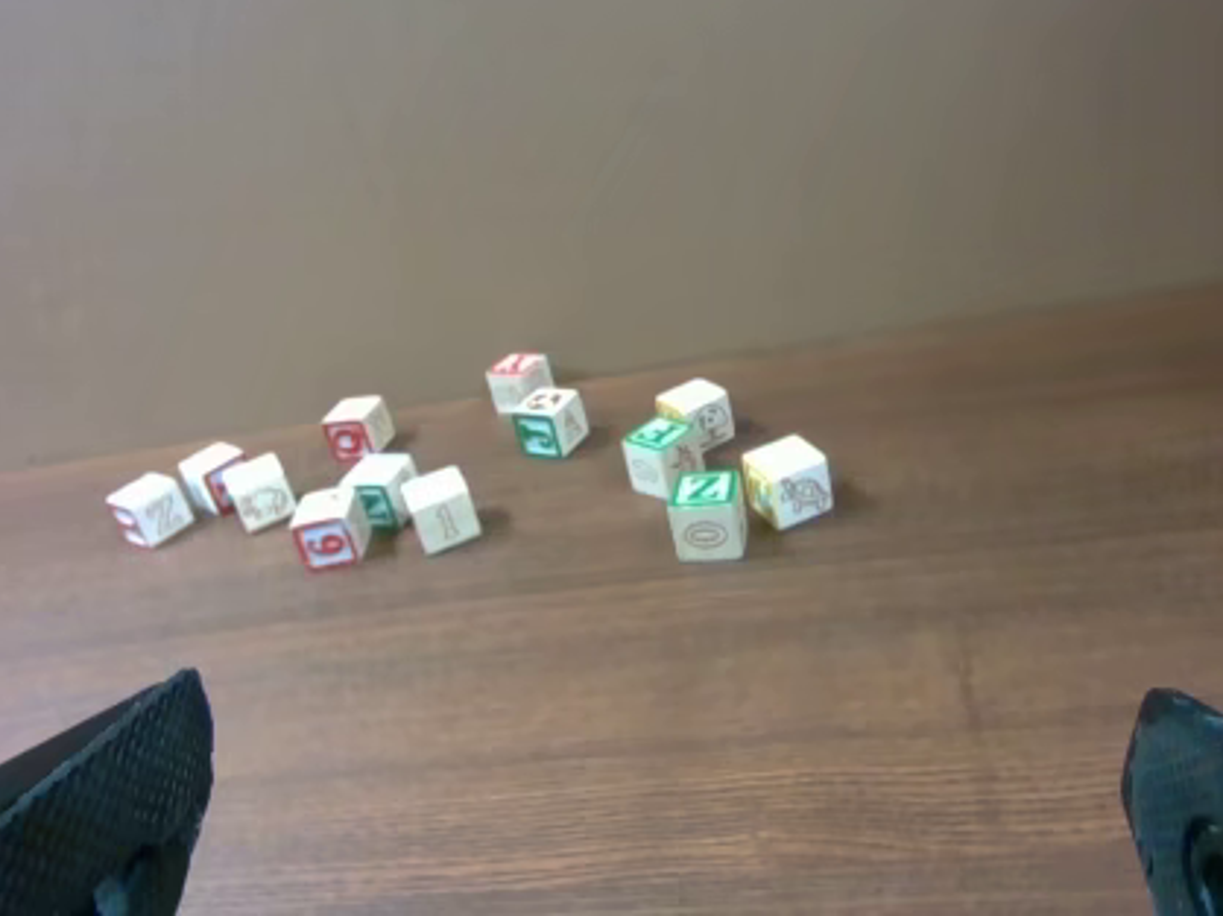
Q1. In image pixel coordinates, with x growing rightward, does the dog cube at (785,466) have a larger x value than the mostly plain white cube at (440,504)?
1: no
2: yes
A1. 2

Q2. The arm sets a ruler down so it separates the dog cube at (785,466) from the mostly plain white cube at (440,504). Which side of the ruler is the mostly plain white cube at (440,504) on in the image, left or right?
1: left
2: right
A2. 1

